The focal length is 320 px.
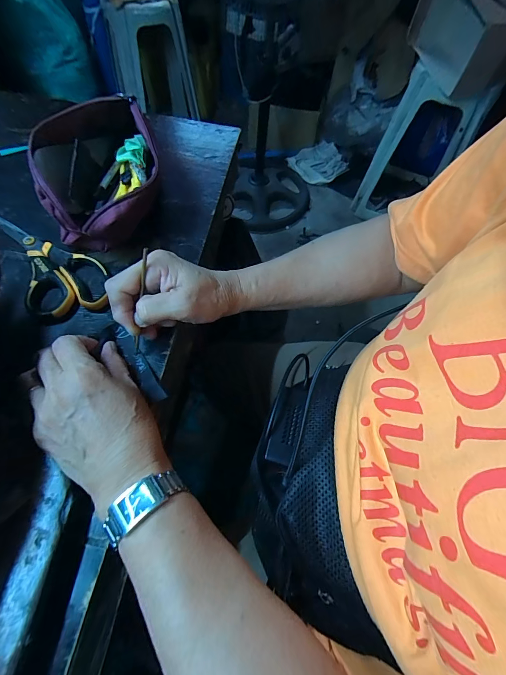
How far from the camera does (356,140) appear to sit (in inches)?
60.41

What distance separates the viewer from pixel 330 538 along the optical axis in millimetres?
241

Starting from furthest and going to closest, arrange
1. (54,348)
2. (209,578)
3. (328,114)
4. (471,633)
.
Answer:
1. (328,114)
2. (54,348)
3. (209,578)
4. (471,633)

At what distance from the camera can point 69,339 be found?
251mm

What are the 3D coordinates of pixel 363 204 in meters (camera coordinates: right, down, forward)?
(0.493, -0.592, 1.415)

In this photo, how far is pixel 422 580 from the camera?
15.6cm

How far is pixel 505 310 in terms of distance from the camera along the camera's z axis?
0.537ft

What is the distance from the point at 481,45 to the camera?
831 mm

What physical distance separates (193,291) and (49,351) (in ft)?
0.400

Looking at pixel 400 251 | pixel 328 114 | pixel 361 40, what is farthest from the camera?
pixel 328 114

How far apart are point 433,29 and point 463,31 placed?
95 mm

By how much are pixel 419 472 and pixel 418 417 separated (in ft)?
0.116

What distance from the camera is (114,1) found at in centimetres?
126.5

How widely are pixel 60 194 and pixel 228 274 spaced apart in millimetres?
216

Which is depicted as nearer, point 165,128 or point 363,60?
point 165,128

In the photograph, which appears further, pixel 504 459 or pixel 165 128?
pixel 165 128

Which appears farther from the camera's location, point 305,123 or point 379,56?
point 305,123

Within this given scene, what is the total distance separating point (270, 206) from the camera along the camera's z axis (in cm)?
146.5

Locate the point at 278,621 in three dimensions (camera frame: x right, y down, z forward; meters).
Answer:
(0.014, 0.163, 0.183)

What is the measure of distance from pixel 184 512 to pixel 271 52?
4.690ft

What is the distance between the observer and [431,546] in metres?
0.151

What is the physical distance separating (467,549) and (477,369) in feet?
0.290

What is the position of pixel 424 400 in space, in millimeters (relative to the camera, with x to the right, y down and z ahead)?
(104, 39, 194)
